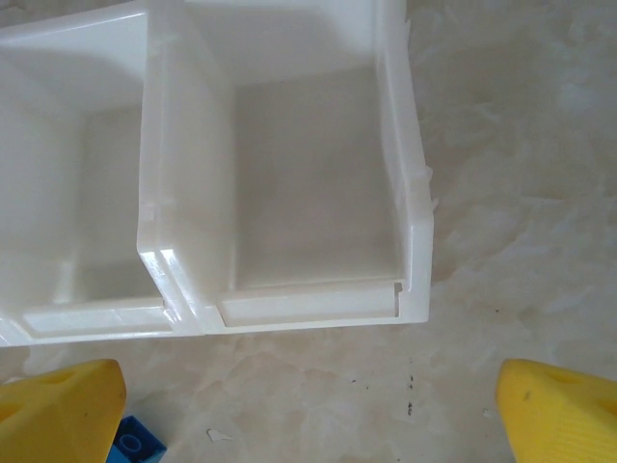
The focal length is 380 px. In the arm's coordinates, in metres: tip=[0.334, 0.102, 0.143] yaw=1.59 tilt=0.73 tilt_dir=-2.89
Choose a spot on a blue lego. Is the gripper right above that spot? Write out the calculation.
Blue lego: pixel (136, 446)
Going straight down, the gripper lands at: (356, 352)
Error right in the picture ~ -0.131 m
Error up in the picture ~ -0.053 m
Picture right, in the arm's axes = (cos(yaw), sin(yaw)) = (cos(1.59), sin(1.59)) = (-0.019, 1.000)
Picture up, in the arm's axes = (-sin(yaw), cos(yaw)) = (-1.000, -0.019)
Move = error right * picture right + error up * picture up = -0.131 * (-0.019, 1.000) + (-0.053) * (-1.000, -0.019) = (0.055, -0.130) m
New position = tip + move = (0.334, 0.102) + (0.055, -0.130) = (0.389, -0.028) m
Length of the move = sqrt(0.055**2 + (-0.130)**2) = 0.141 m
Lined up (within 0.02 m)? 0.141 >= 0.02, so no
